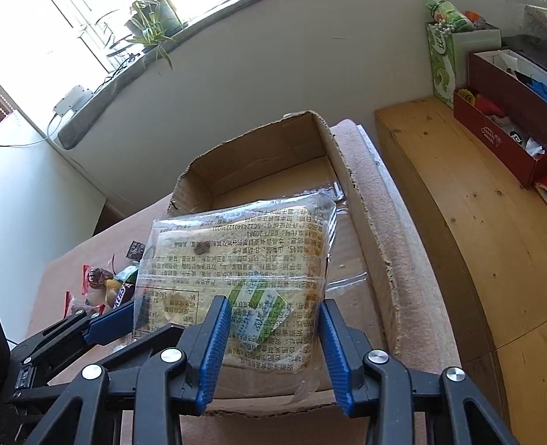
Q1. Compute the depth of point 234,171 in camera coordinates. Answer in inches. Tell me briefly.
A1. 12.6 in, roughly.

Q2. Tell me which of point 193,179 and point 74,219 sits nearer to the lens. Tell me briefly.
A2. Point 193,179.

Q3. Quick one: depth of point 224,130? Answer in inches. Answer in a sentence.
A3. I'd estimate 29.3 in.

